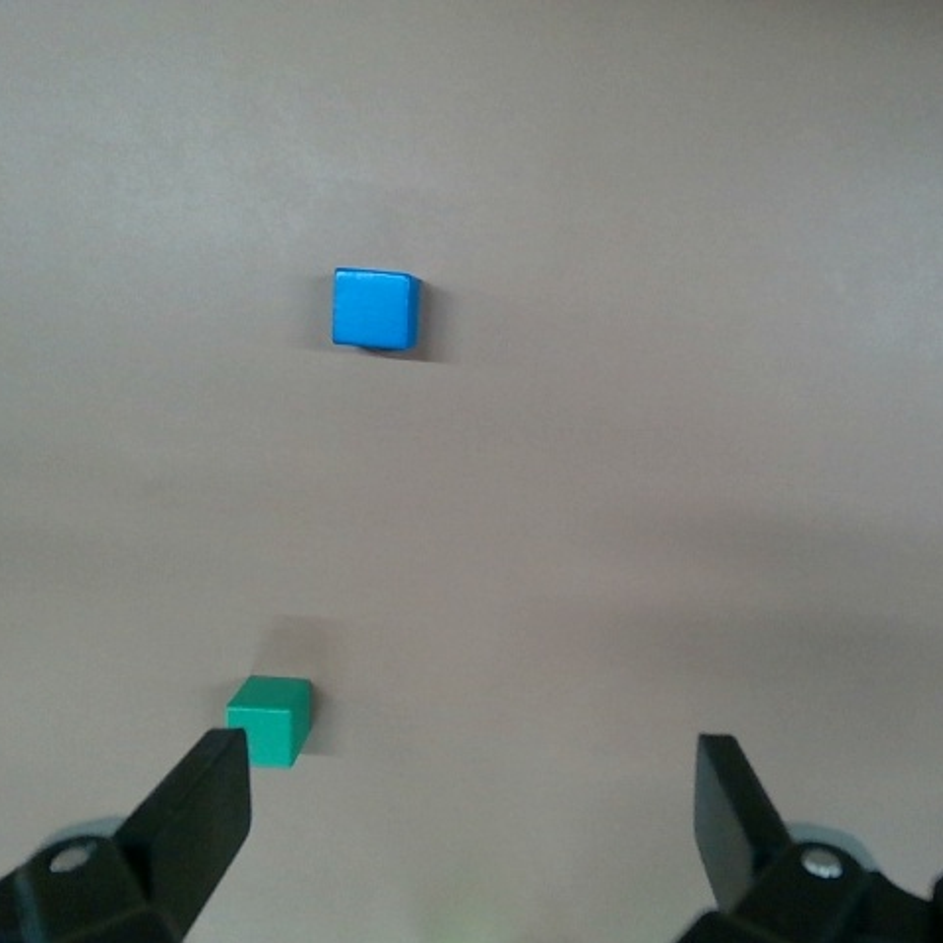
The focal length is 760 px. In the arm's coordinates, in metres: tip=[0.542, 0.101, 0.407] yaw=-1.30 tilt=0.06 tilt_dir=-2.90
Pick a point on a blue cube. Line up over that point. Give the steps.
Blue cube: at (378, 308)
Where the gripper would land: (511, 458)
Offset right in the picture ~ -0.084 m
Offset up in the picture ~ 0.109 m
Picture right, in the arm's axes = (cos(yaw), sin(yaw)) = (cos(-1.30), sin(-1.30)) = (0.267, -0.964)
Picture up, in the arm's axes = (-sin(yaw), cos(yaw)) = (0.964, 0.267)
Move = offset right * picture right + offset up * picture up = -0.084 * (0.267, -0.964) + 0.109 * (0.964, 0.267) = (0.083, 0.110) m
Goal = tip + move = (0.542, 0.101) + (0.083, 0.110) = (0.625, 0.211) m
Length of the move = sqrt(0.083**2 + 0.110**2) = 0.138 m
Lined up to begin with (within 0.02 m)? 0.138 >= 0.02, so no
